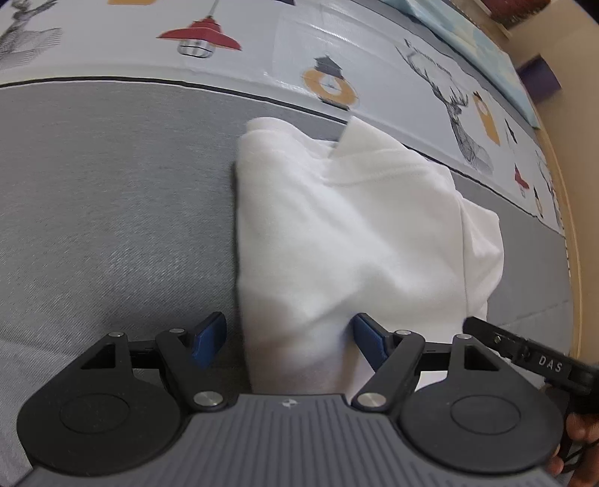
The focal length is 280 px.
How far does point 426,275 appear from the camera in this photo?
0.172 metres

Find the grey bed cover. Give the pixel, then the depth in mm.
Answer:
(112,209), 142 mm

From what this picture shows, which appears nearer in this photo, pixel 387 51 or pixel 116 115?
pixel 116 115

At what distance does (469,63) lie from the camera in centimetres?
49.5

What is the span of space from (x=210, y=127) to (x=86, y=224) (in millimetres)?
106

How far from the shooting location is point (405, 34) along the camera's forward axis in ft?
1.208

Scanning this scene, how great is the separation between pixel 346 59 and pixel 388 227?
231 mm

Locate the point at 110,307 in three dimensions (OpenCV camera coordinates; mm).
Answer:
(-102, 32, 132)

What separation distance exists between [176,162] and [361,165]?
0.120m

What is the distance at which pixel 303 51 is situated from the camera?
23.9cm

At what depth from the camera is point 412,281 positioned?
16.6 cm

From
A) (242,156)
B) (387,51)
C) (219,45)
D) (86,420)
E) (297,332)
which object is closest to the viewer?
(86,420)

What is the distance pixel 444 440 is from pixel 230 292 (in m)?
0.140

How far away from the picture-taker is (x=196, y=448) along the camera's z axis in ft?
0.143

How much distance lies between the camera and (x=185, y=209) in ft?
0.531

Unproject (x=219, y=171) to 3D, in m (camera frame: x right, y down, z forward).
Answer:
(-0.047, -0.053, 0.175)

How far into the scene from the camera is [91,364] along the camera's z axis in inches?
2.79

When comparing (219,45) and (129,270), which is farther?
(219,45)

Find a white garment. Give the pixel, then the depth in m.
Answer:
(347, 239), 0.153 m
